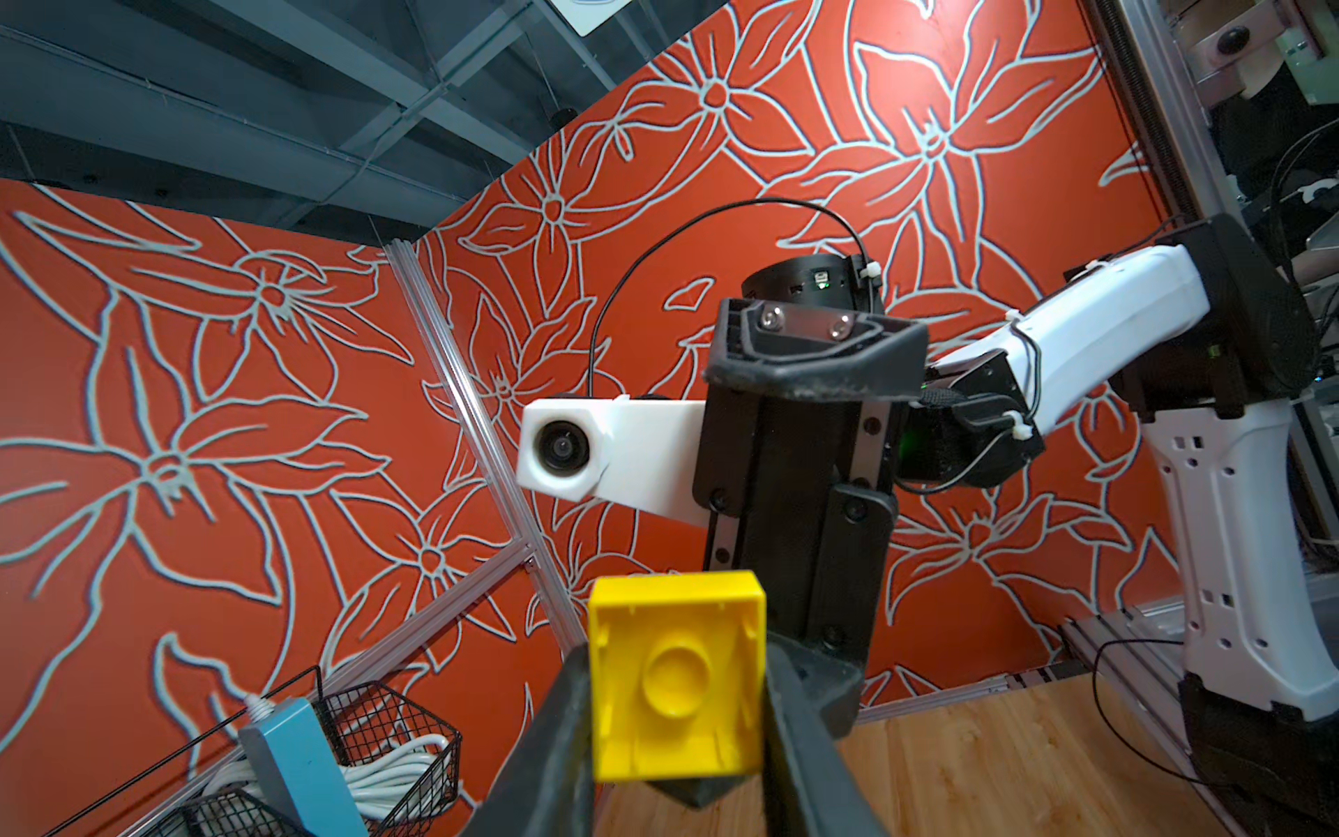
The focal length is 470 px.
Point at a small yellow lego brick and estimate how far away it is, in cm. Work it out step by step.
Position in the image: (667, 658)
Edges: (592, 679), (764, 673)
Apparent size = √((764 − 592)² + (679 − 673)²) = 172 px
Real size ≈ 2.9 cm
Depth = focal length × real size ÷ apparent size = 470 × 2.9 ÷ 172 = 7.9 cm
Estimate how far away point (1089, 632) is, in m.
0.60
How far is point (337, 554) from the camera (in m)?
0.56
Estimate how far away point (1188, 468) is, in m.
0.35
